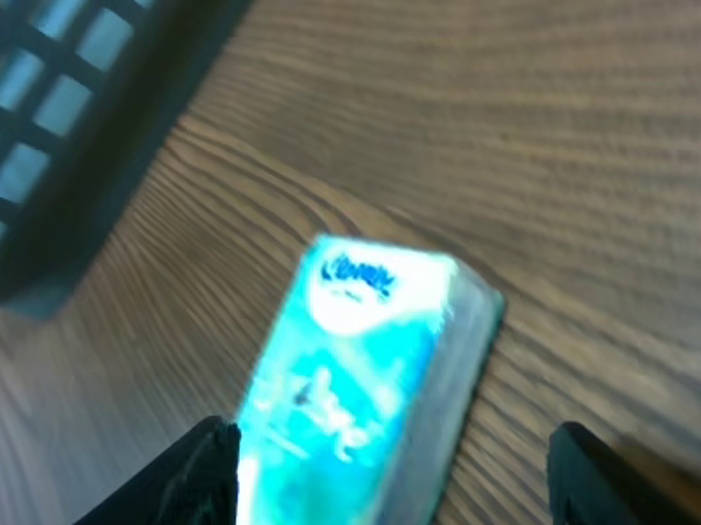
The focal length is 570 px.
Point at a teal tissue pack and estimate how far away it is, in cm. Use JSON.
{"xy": [386, 323], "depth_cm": 12.8}
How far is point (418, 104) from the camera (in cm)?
19.6
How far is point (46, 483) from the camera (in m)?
0.237
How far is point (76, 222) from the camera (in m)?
0.286
